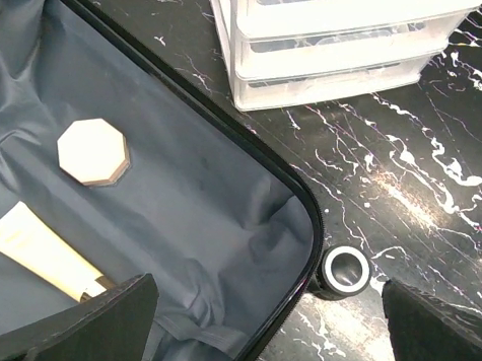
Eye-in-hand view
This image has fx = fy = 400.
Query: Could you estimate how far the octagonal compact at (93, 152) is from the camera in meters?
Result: Roughly 0.391 m.
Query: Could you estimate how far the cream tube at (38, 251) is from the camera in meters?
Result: Roughly 0.389 m.
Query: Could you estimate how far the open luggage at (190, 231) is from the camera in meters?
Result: Roughly 0.422 m.
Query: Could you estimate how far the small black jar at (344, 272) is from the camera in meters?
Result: Roughly 0.395 m.
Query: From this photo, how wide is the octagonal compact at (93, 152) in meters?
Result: Roughly 0.067 m.
